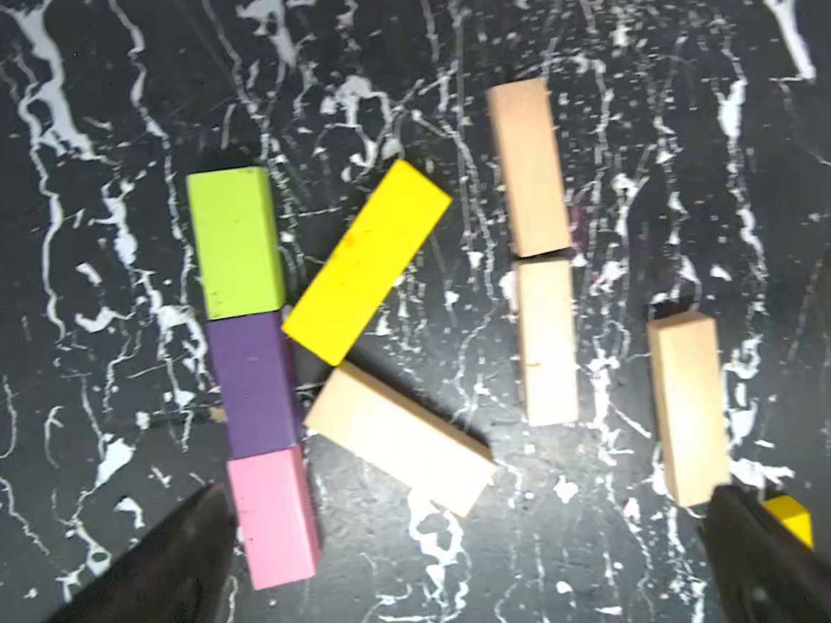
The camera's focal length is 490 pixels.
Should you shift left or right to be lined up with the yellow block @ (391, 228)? It's left for the yellow block @ (391, 228).
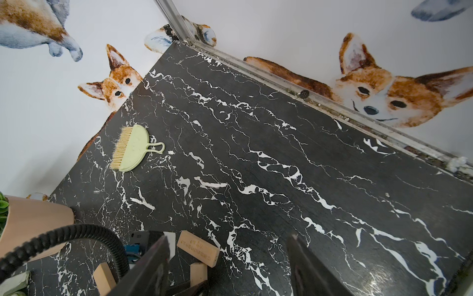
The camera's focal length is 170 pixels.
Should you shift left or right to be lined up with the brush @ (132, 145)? It's left for the brush @ (132, 145).
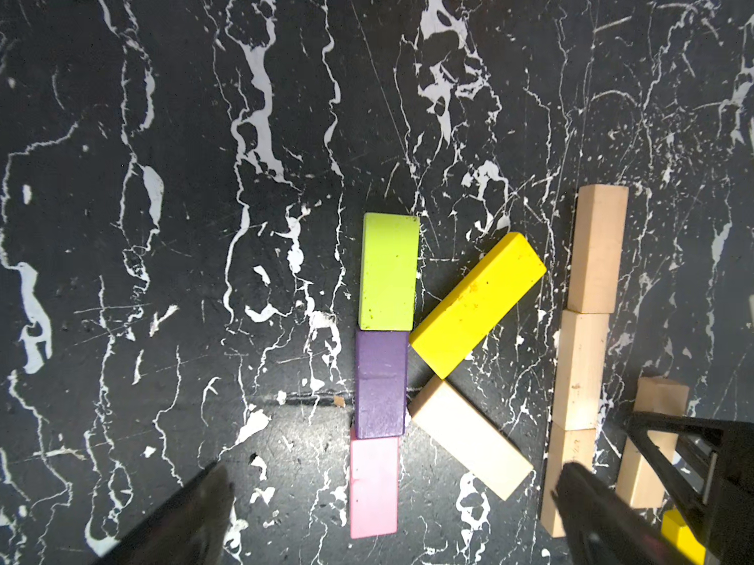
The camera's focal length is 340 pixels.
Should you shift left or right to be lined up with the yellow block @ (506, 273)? It's right for the yellow block @ (506, 273).
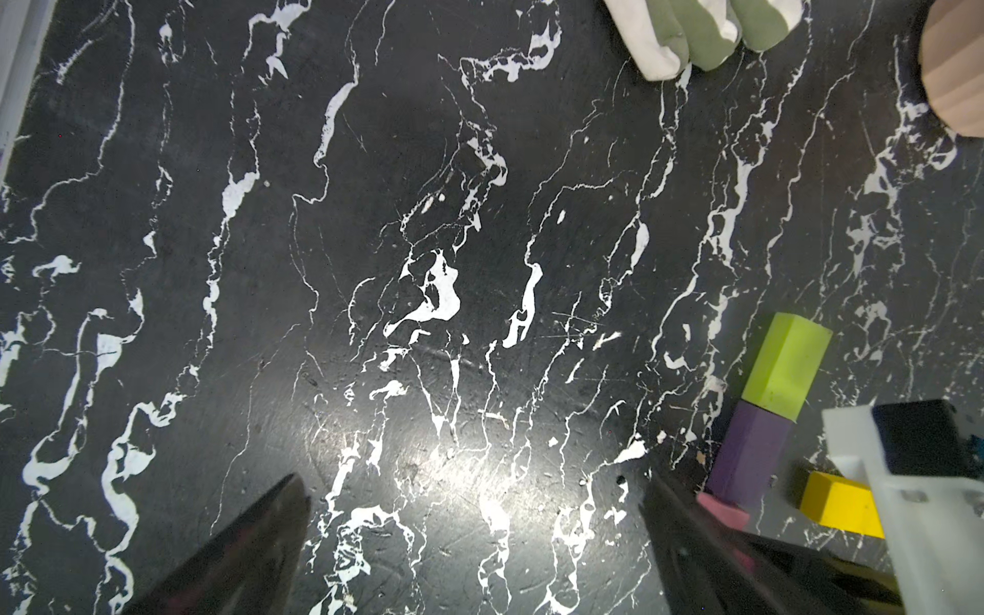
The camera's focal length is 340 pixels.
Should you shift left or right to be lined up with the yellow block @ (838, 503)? It's right for the yellow block @ (838, 503).
